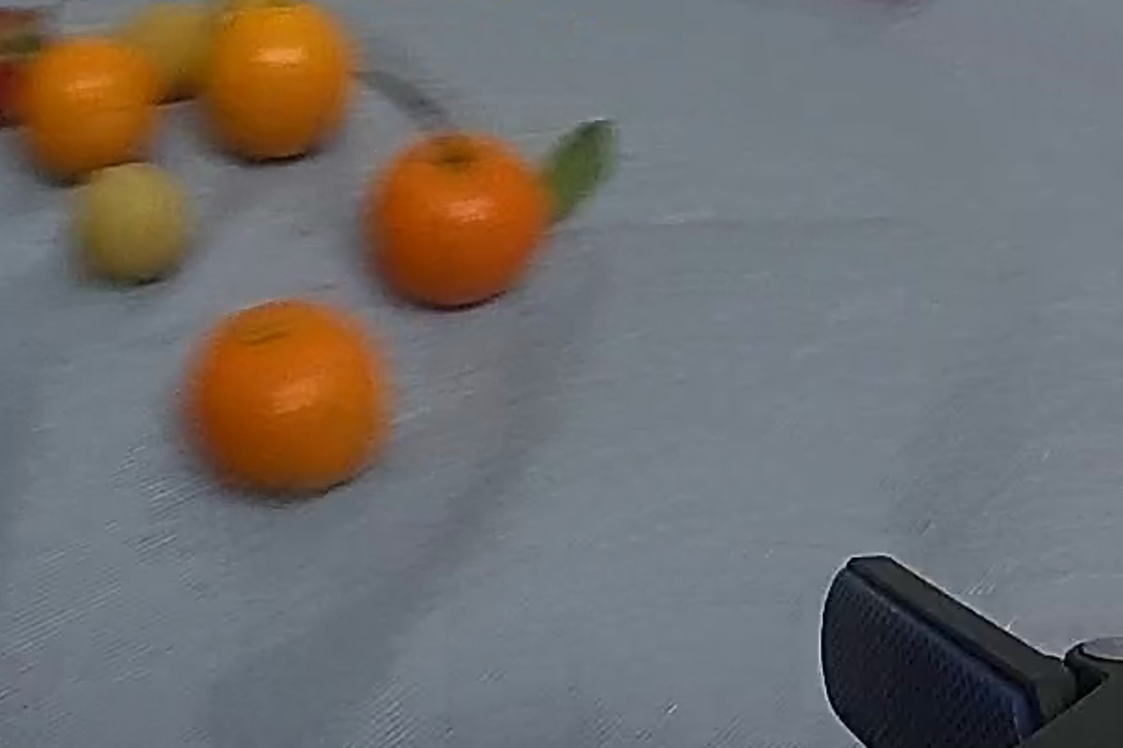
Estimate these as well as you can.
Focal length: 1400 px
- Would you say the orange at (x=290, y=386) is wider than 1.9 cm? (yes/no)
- yes
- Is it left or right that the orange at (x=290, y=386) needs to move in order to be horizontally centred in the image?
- right
